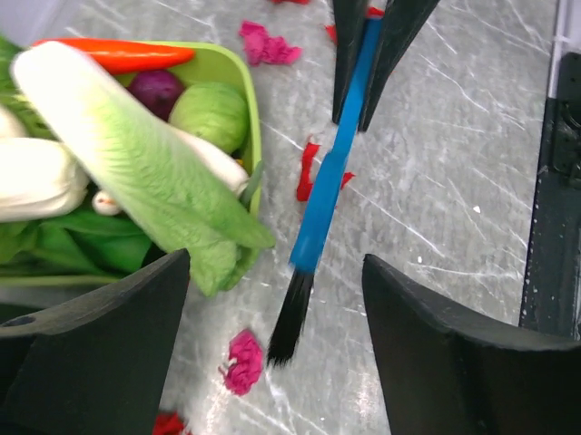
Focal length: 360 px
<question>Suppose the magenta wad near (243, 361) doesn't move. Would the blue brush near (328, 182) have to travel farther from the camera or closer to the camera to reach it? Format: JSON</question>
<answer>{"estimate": "farther"}</answer>
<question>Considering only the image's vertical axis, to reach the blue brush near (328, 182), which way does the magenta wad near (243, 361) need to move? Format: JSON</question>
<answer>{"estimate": "up"}</answer>
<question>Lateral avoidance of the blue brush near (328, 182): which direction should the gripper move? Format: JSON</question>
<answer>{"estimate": "left"}</answer>
